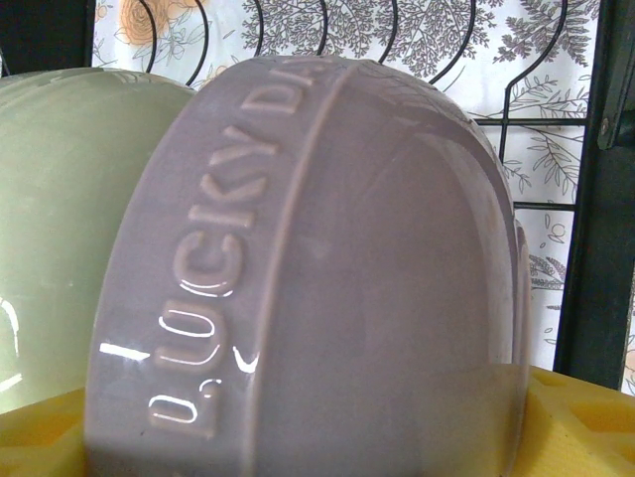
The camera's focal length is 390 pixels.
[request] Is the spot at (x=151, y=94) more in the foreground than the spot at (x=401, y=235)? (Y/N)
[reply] N
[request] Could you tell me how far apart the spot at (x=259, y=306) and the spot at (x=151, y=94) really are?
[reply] 3 inches
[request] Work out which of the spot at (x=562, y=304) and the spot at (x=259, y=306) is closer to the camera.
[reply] the spot at (x=259, y=306)
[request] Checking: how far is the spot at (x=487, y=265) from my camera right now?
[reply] 3 inches
